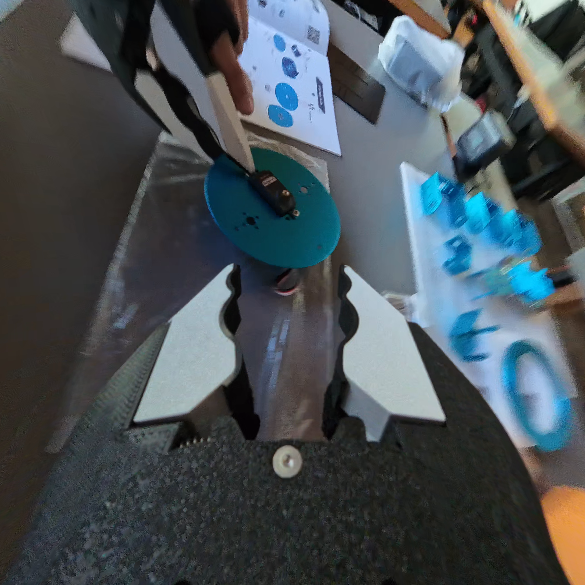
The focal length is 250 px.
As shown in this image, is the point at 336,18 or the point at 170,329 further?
the point at 336,18

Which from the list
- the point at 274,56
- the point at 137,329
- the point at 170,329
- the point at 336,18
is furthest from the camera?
the point at 336,18

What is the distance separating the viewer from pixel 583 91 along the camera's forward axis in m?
3.296

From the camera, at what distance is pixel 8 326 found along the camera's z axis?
13.7 centimetres

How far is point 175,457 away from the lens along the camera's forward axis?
0.165 feet

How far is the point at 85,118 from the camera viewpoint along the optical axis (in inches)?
7.81

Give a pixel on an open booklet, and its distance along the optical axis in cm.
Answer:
(294, 79), 33.8 cm

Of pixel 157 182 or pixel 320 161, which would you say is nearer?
pixel 157 182

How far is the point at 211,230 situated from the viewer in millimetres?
209

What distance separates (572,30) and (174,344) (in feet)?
14.222

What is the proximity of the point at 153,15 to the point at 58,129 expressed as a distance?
11.1 centimetres

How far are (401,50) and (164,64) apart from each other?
486 mm

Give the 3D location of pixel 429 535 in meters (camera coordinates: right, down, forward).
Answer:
(0.023, 0.040, 0.041)

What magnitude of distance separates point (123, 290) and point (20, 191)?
0.092 m

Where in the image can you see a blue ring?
(538, 395)

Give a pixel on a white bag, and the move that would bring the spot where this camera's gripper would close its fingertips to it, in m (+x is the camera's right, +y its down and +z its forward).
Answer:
(417,60), offset (0.227, -0.404, 0.290)

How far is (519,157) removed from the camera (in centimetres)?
145.1

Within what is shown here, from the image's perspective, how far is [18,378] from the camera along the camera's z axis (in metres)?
0.131

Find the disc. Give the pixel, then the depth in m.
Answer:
[285,234], 0.199 m

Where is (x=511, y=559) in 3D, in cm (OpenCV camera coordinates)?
(3.4, 4.2, 3.8)

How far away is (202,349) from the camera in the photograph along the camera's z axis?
80mm
